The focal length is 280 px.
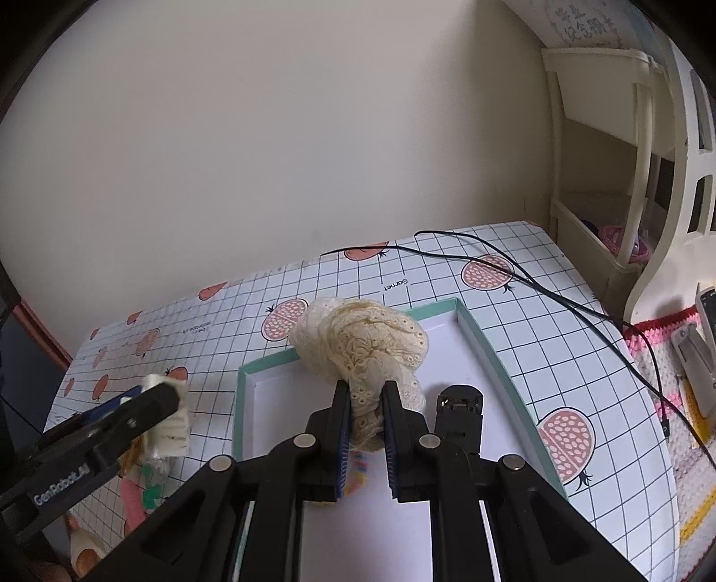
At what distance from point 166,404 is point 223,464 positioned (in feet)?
0.298

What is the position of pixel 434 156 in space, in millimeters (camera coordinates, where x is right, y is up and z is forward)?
(111, 246, 365)

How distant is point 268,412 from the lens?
0.813ft

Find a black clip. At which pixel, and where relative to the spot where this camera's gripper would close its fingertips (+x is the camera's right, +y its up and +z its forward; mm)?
[461,409], offset (69, -31, 51)

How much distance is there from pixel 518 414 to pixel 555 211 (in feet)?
1.331

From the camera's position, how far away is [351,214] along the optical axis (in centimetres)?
43.9

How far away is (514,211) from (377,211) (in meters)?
0.251

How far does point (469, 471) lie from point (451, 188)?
1.436ft

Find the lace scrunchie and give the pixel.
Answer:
(360, 347)

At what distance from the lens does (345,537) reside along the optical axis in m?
0.154

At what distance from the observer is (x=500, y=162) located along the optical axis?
1.175 ft

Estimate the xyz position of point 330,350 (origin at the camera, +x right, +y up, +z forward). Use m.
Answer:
(-0.016, -0.018, 0.137)

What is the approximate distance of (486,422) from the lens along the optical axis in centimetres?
19.1

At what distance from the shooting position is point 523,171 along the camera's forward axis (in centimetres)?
36.2

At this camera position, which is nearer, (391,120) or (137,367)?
(391,120)

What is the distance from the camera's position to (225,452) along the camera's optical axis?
0.227m

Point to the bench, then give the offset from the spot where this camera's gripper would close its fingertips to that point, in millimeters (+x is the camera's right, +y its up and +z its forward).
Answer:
[514,313], offset (157, 39, 126)

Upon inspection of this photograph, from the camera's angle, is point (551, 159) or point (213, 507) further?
point (551, 159)

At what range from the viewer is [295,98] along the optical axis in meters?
0.298

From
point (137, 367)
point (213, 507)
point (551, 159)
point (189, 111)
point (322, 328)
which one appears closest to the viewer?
point (213, 507)
